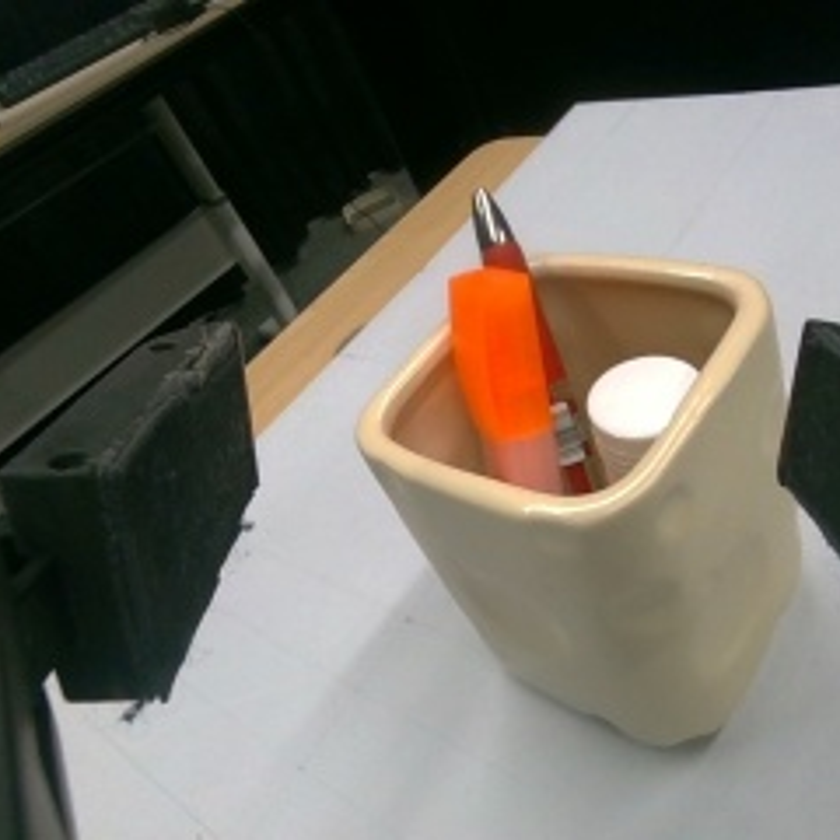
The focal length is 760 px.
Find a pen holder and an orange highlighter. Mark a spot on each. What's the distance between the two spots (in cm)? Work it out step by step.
Pen holder: pixel (621, 586), depth ≈ 15.2 cm
Orange highlighter: pixel (491, 309), depth ≈ 18.1 cm
Difference in the image plane ≈ 6.5 cm
Depth difference = 18.1 − 15.2 = 2.9 cm
Distance = √(difference in the image plane² + depth difference²) = √(6.5² + 2.9²) = 7.1 cm
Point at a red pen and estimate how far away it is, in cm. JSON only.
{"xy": [502, 253], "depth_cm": 19.6}
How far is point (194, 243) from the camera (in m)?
1.70
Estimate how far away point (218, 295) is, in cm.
202.9
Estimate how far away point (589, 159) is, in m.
0.49
